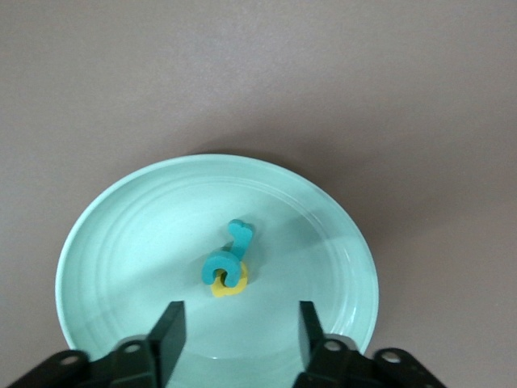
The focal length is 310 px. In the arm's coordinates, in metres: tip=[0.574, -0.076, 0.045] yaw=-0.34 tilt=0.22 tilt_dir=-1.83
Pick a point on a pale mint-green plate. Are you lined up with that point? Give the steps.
Pale mint-green plate: at (137, 248)
Where the gripper would land: (243, 278)
Error right in the picture ≈ -0.066 m
Error up in the picture ≈ 0.021 m
Picture right, in the arm's axes = (cos(yaw), sin(yaw)) = (cos(-0.34), sin(-0.34)) = (0.943, -0.333)
Picture up, in the arm's axes = (-sin(yaw), cos(yaw)) = (0.333, 0.943)
Move = error right · picture right + error up · picture up = -0.066 · (0.943, -0.333) + 0.021 · (0.333, 0.943) = (-0.055, 0.042) m
Target = tip + move = (0.574, -0.076) + (-0.055, 0.042) = (0.519, -0.034) m
Length of the move = √((-0.055)² + 0.042²) = 0.069 m
Lined up (within 0.02 m)? 0.069 ≥ 0.02, so no
